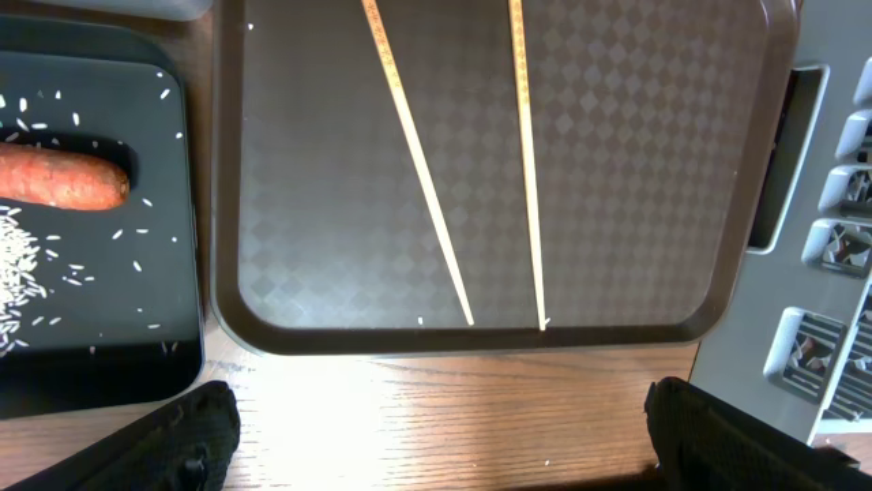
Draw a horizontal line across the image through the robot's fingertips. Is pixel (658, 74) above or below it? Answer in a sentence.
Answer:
In the image, pixel (658, 74) is above the robot's fingertips.
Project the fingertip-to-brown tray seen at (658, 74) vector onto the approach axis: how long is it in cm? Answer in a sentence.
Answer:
The forward offset of the brown tray seen at (658, 74) from the gripper's fingertips along the tool axis is 28.1 centimeters.
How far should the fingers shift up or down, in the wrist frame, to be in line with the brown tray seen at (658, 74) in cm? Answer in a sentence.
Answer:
In the gripper frame, the vertical correction needed to align with the brown tray seen at (658, 74) is 4.3 centimeters up.
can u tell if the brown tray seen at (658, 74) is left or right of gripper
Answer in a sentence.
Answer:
From the hand's current position, the brown tray seen at (658, 74) is to the right.
